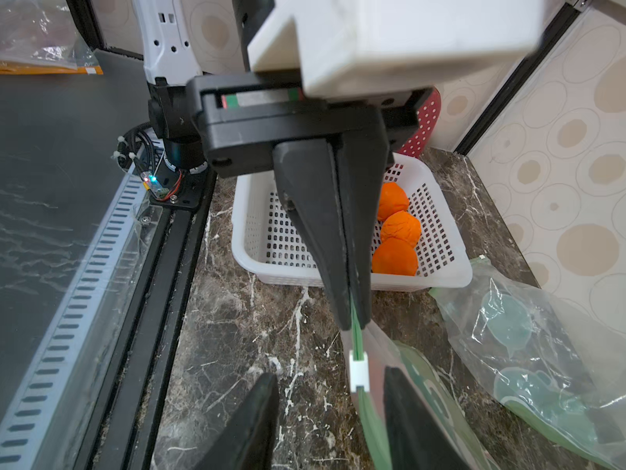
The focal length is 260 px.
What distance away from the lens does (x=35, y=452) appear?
0.261m

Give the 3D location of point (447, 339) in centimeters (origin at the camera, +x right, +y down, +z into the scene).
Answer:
(22.8, 16.5, 43.0)

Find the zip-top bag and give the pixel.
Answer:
(427, 366)

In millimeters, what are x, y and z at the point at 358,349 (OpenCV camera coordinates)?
(20, 46, 112)

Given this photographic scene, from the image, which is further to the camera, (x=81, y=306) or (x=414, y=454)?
(x=81, y=306)

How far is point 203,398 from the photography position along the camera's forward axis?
1.025ft

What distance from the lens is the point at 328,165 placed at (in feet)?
0.328

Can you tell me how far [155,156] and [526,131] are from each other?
2.856 ft

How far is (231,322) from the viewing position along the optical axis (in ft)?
1.196

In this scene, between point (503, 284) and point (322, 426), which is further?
point (503, 284)

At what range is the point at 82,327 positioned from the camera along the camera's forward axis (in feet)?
1.057

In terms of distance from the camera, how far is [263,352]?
35.3 cm

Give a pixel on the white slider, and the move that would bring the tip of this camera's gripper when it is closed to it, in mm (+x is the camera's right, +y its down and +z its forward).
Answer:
(358, 371), offset (12, 3, 14)

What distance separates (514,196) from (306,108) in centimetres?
79.9

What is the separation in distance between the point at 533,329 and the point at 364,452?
316 mm

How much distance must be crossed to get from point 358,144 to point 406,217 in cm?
38.4

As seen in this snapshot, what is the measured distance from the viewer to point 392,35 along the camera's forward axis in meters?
0.041

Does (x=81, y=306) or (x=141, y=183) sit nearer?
(x=81, y=306)

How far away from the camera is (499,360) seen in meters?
0.376
